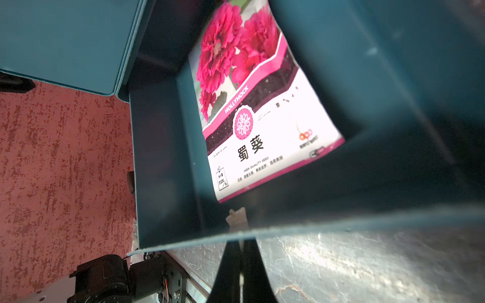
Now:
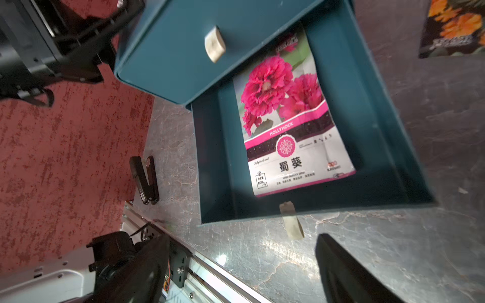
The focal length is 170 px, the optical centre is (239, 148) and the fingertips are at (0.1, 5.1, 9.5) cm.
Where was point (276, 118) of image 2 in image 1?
[230, 87]
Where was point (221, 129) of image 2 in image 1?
[180, 121]
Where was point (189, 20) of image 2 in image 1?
out of view
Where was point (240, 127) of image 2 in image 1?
[198, 113]
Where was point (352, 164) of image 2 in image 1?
[335, 128]
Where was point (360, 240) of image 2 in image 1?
[388, 255]
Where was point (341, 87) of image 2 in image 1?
[307, 7]
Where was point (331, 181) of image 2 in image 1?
[307, 165]
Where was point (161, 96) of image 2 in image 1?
[84, 89]
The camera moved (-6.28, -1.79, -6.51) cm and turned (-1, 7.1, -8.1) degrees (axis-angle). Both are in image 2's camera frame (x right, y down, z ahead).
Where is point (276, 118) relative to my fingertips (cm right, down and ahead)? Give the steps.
In image 1: (230, 87)
Lens distortion: small
With the camera's turn undone = (230, 87) rotated by (1, -7.1, 8.1) degrees = (218, 81)
Parallax in x = 218 - 276 = -58 px
Pixels from centre = 218 - 239 = -21 px
Depth = (focal length * move right - pixels from centre * move ahead) / parallax = (170 * (-6.28) - (-21) * (-6.51)) / (-58) = (-1067.6 - 136.71) / (-58) = -1204.31 / (-58) = 20.8 cm
Right of the camera: about 4.6 cm
Down from the camera: about -3.4 cm
Offset = (right, down, depth) - fingertips = (4.6, -3.4, 20.8) - (0.1, 5.1, 9.5) = (4.5, -8.5, 11.3) cm
Would the fingertips close on that exact spot? no
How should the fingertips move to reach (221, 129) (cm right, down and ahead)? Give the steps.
In image 1: (180, 121)
Lens distortion: small
With the camera's turn undone = (180, 121) rotated by (1, -7.1, 8.1) degrees = (160, 106)
Parallax in x = 160 - 221 = -61 px
Pixels from centre = 160 - 239 = -79 px
Depth = (focal length * move right - pixels from centre * move ahead) / parallax = (170 * (-6.28) - (-79) * (-6.51)) / (-61) = (-1067.6 - 514.29) / (-61) = -1581.89 / (-61) = 25.9 cm
Right of the camera: about -2.7 cm
Down from the camera: about -2.7 cm
Offset = (right, down, depth) - fingertips = (-2.7, -2.7, 25.9) - (0.1, 5.1, 9.5) = (-2.8, -7.8, 16.4) cm
Would the fingertips close on that exact spot? no
